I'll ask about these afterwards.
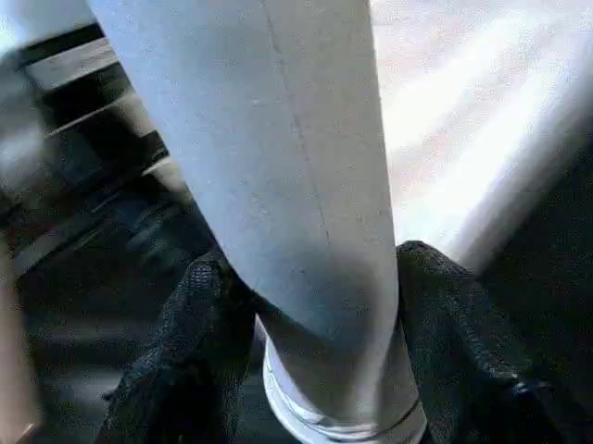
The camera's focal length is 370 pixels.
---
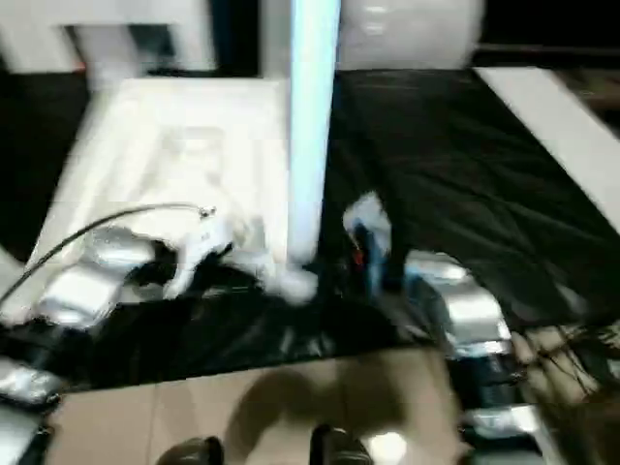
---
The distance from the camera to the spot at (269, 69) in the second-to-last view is 57 mm.
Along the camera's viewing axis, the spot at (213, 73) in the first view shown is 56 mm out.
